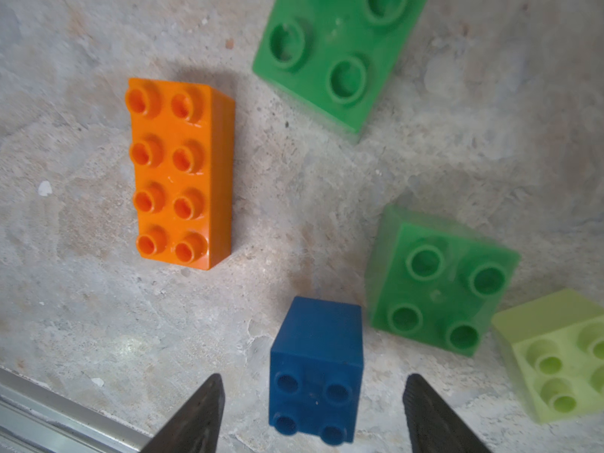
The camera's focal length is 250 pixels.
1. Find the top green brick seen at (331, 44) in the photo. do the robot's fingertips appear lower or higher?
lower
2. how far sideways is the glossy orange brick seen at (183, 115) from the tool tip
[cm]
4.7 cm left
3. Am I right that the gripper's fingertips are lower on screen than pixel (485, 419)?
no
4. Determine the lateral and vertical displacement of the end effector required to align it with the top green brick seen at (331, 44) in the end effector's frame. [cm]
0.3 cm right / 9.9 cm up
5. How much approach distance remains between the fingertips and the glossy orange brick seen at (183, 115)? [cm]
approximately 3.3 cm
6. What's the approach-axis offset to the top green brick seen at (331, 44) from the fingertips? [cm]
approximately 1.0 cm
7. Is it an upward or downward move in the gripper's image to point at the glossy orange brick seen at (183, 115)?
up
